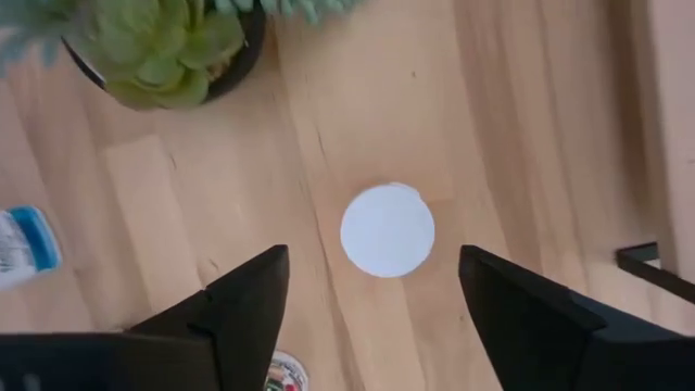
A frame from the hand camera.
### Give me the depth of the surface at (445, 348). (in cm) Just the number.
25

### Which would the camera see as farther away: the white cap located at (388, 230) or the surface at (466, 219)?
surface at (466, 219)

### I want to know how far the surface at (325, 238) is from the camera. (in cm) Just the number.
24

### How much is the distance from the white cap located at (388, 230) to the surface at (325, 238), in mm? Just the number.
80

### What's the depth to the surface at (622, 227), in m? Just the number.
0.23

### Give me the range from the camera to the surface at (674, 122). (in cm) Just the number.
17

